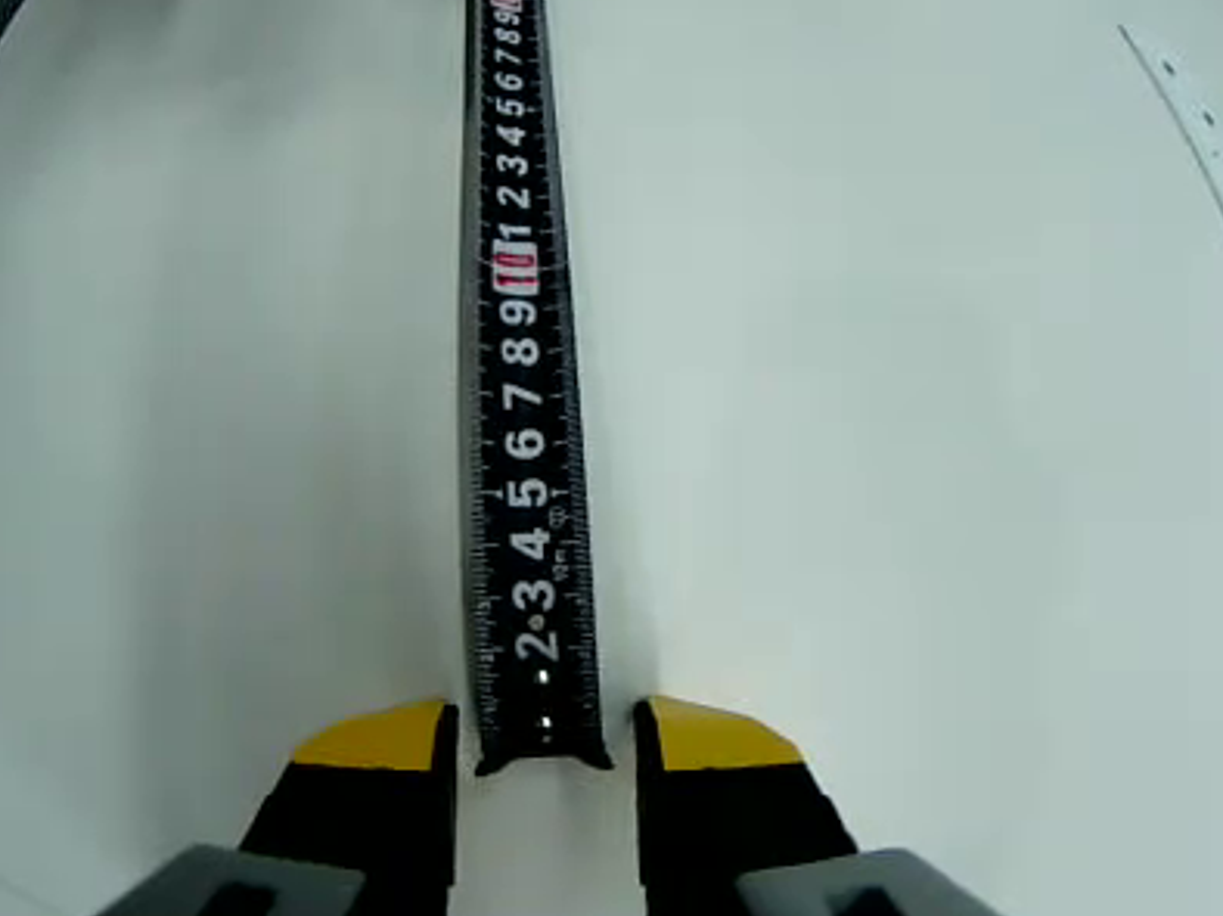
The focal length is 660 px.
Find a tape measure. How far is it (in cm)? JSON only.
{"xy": [532, 622], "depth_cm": 11.8}
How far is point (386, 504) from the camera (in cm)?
14.1
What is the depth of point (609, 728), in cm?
12.5
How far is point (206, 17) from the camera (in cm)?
19.5
